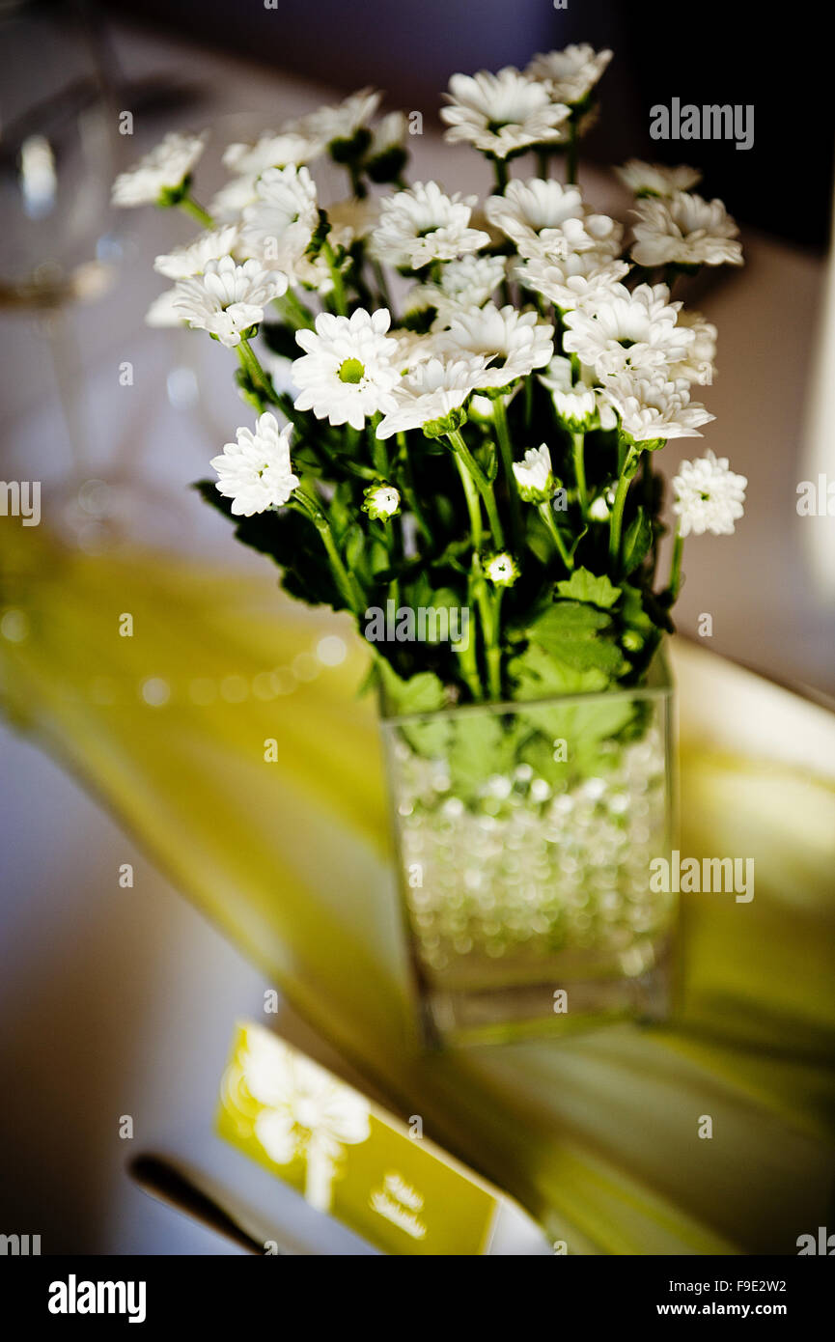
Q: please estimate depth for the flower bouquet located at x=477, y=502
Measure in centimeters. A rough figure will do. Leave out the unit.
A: 45
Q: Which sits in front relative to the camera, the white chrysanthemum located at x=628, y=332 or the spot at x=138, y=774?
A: white chrysanthemum located at x=628, y=332
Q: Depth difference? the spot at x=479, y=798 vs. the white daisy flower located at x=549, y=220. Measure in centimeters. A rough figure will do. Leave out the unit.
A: 7
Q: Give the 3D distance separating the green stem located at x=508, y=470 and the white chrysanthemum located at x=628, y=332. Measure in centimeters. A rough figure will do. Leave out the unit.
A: 6
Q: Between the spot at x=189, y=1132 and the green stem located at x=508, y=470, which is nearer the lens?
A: green stem located at x=508, y=470
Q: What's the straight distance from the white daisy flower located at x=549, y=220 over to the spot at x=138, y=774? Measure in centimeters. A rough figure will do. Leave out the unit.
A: 32
